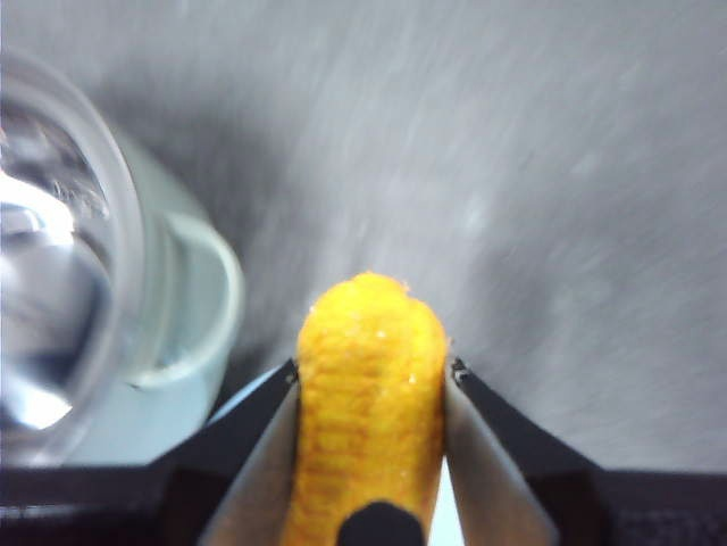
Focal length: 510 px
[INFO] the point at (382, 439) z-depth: 11 cm
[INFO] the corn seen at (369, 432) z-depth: 11 cm
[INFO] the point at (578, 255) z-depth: 33 cm
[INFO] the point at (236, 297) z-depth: 21 cm
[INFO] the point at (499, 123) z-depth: 36 cm
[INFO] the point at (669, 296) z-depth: 32 cm
